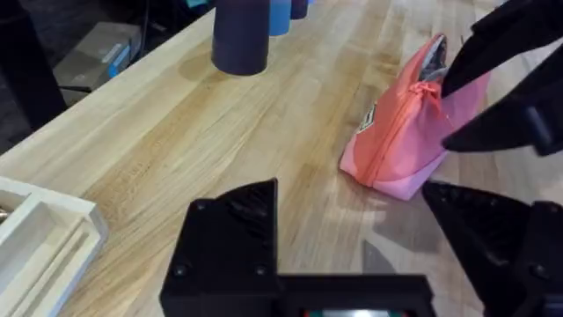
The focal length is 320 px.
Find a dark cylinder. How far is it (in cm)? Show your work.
Position in the image: (241, 30)
Edges: (213, 36), (268, 38)
Size in the image = sqrt((268 - 213)**2 + (38 - 36)**2) = 55 px
Real size ~ 6.8 cm
Depth = focal length * real size / size in the image = 320 * 6.8 / 55 = 39.6 cm
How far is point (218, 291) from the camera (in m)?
0.09
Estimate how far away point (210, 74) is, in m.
0.41
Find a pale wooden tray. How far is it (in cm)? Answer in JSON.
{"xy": [54, 229], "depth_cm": 22.9}
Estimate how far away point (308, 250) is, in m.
0.27
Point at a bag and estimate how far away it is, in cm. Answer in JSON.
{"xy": [393, 154], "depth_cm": 28.3}
